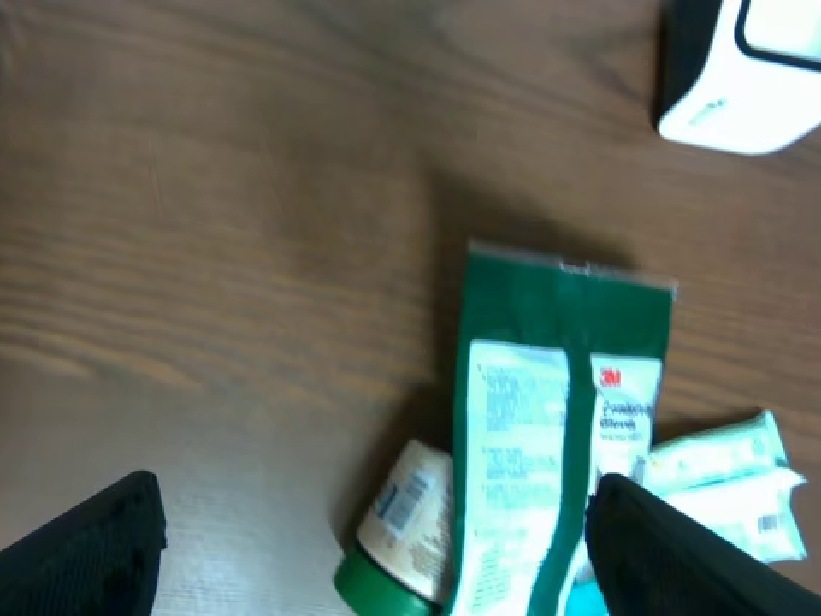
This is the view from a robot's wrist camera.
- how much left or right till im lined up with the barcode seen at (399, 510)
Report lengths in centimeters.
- Maybe 1.4 cm right.
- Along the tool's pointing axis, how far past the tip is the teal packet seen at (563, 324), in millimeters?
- Something like 165 mm.
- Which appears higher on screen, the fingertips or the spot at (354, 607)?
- The fingertips are higher in the 2D image.
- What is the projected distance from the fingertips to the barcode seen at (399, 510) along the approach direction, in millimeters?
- Approx. 123 mm.
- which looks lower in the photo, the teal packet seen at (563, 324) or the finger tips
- The finger tips are lower in the photo.
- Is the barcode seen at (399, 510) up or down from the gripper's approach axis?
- Move down.
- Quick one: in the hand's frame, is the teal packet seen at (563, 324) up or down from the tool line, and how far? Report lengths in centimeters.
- It's 5.1 cm down.
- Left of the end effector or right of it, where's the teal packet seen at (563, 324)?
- Hmm, right.
